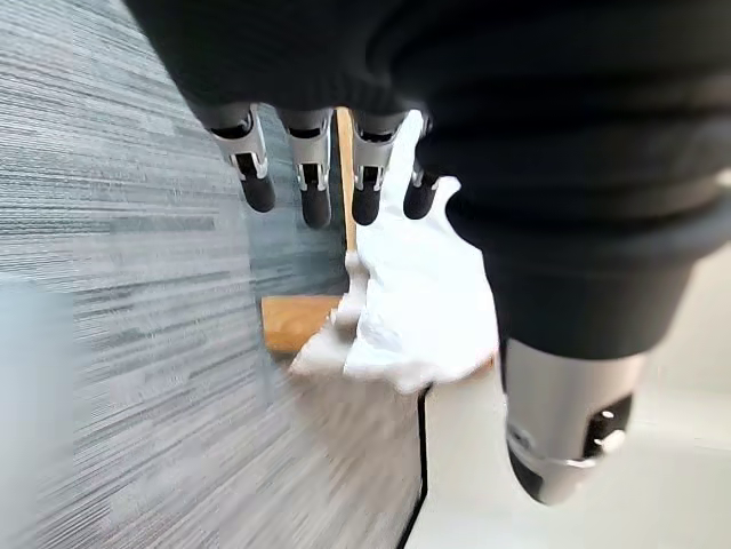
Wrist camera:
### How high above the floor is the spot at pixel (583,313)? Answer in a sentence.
Its height is 63.4 cm.

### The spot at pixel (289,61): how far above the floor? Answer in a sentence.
It's 58.7 cm up.

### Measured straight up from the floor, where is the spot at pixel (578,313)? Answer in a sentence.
Its height is 63.3 cm.

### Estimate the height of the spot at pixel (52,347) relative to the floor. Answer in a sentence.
Its height is 0.0 cm.

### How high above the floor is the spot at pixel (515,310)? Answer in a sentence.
It's 62.3 cm up.

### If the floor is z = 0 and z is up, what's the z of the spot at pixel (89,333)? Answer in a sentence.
Its height is 0.0 cm.

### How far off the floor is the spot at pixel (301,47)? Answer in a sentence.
It's 59.1 cm up.

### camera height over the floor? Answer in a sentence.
The camera is at 63.4 cm.

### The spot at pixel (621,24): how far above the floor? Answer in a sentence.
Its height is 63.8 cm.

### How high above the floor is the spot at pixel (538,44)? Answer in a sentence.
Its height is 63.0 cm.

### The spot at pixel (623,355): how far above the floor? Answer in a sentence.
It's 64.1 cm up.

